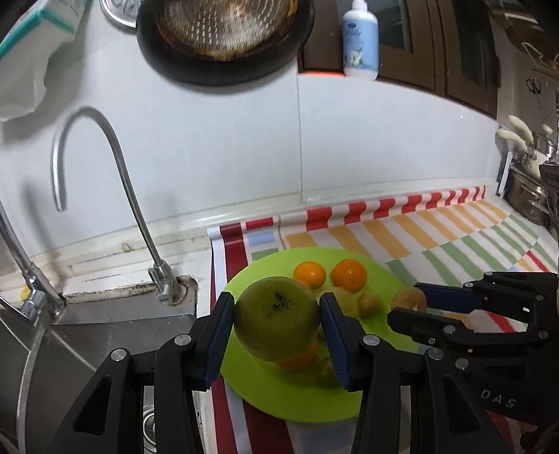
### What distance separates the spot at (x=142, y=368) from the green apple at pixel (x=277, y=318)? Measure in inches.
2.5

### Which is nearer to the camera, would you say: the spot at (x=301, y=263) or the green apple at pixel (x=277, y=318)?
green apple at pixel (x=277, y=318)

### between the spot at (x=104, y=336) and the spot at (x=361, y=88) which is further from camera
spot at (x=361, y=88)

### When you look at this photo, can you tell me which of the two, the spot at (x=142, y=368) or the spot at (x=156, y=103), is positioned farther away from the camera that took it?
spot at (x=156, y=103)

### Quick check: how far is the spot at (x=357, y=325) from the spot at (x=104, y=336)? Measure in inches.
13.2

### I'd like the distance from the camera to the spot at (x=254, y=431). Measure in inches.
5.0

